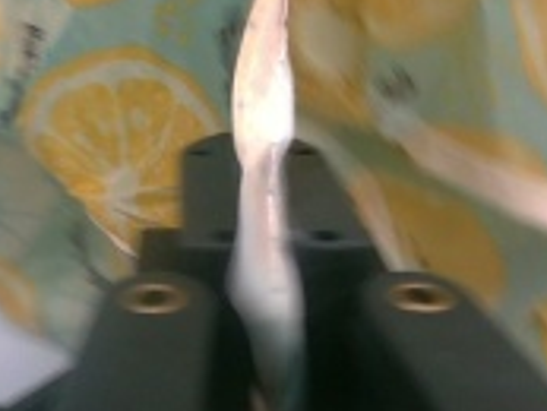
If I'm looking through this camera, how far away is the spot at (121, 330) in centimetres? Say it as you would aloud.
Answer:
Seven centimetres
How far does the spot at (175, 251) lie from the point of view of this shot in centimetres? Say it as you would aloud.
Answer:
Nine centimetres
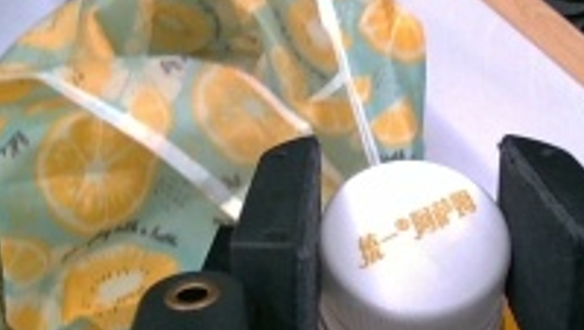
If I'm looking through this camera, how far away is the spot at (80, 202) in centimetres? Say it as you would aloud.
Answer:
Twenty-five centimetres
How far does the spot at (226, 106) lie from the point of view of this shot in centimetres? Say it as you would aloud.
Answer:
Twenty-seven centimetres
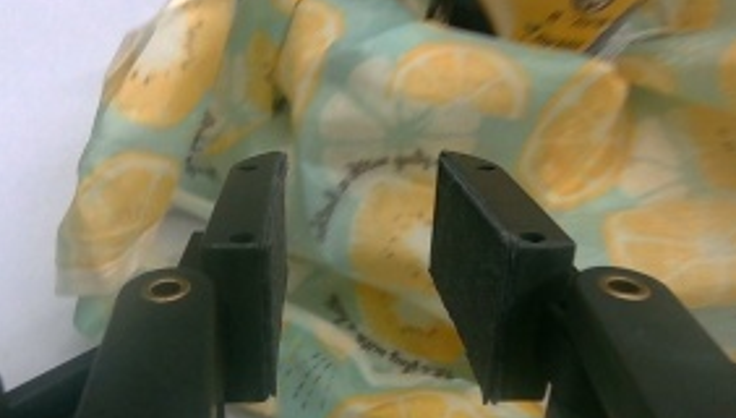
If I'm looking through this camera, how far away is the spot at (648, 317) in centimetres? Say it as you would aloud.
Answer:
Seven centimetres
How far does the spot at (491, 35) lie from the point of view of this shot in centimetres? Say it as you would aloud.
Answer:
Fifteen centimetres
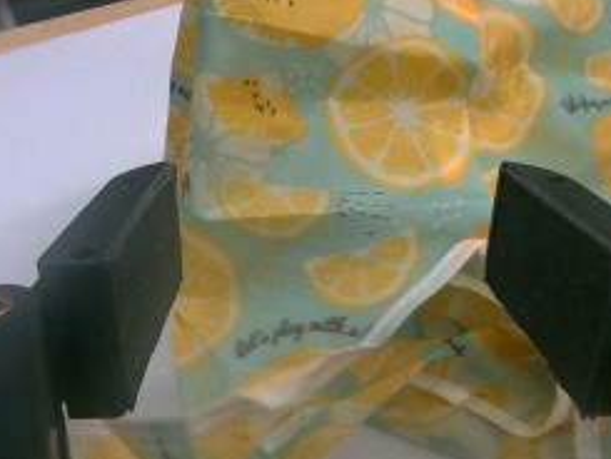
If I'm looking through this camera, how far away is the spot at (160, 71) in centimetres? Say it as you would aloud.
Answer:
Forty centimetres
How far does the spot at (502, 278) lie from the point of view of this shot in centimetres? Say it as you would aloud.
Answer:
Ten centimetres
